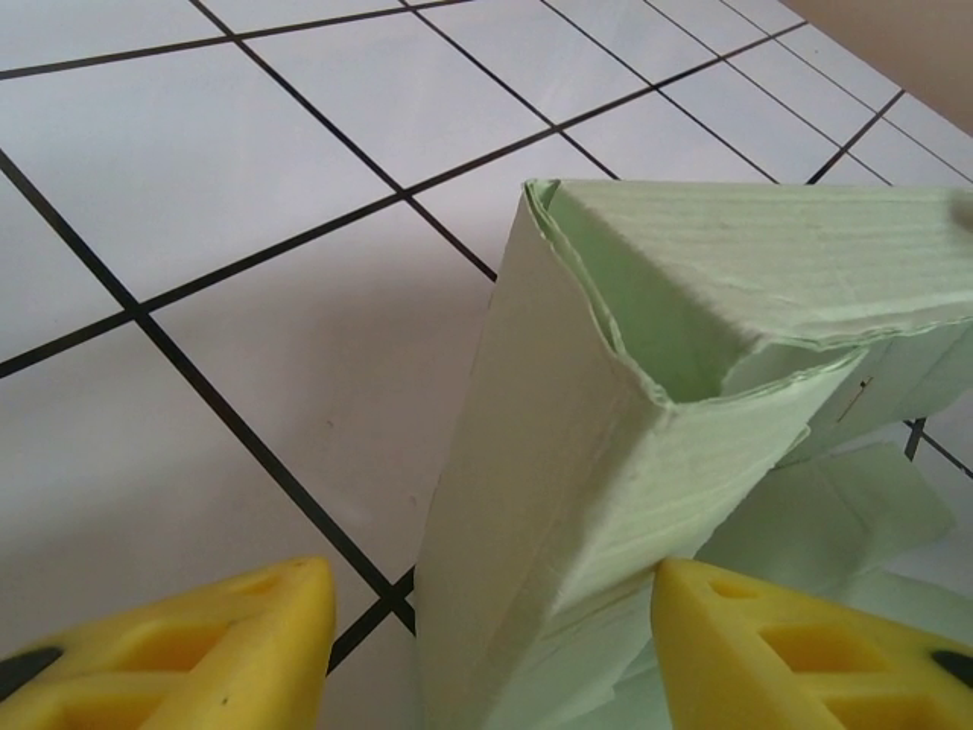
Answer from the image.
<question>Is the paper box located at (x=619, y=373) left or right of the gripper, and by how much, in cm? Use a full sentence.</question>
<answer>Measured sideways from the fingers, the position of the paper box located at (x=619, y=373) is 1.3 centimetres right.</answer>
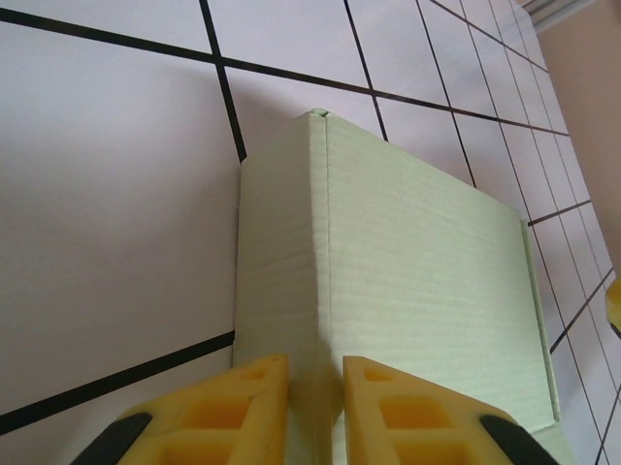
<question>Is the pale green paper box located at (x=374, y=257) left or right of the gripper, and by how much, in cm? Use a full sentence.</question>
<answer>Measured sideways from the fingers, the position of the pale green paper box located at (x=374, y=257) is 1.7 centimetres right.</answer>
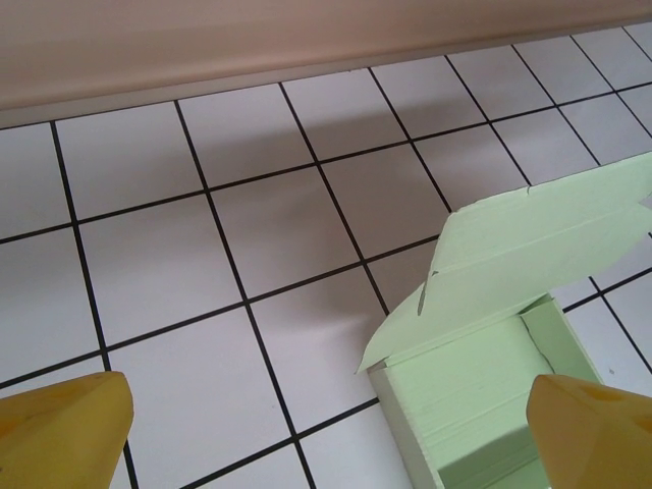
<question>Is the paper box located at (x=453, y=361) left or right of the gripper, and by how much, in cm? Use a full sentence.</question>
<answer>Measured sideways from the fingers, the position of the paper box located at (x=453, y=361) is 9.8 centimetres right.</answer>
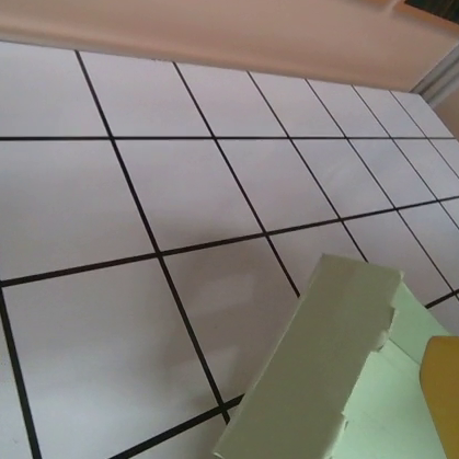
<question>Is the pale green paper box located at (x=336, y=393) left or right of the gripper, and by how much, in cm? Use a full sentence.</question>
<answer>Measured sideways from the fingers, the position of the pale green paper box located at (x=336, y=393) is 4.9 centimetres right.</answer>
